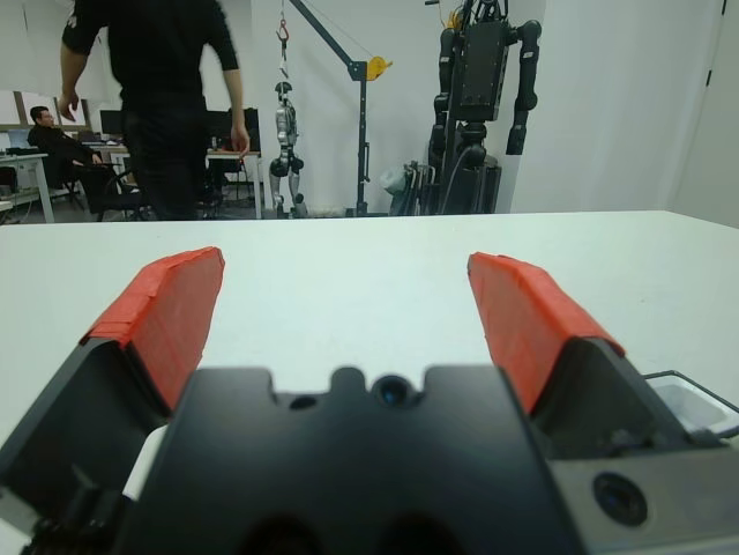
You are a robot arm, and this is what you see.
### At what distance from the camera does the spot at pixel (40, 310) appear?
Maybe 1.0ft.

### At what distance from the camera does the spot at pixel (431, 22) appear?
Maybe 8.9ft.

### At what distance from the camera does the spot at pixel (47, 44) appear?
Maybe 9.8ft.

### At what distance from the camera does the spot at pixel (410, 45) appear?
Maybe 9.1ft.

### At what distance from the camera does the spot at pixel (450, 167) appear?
Maybe 6.2ft.

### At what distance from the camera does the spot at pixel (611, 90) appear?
Maybe 7.3ft.

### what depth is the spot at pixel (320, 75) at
About 9.4ft from the camera.

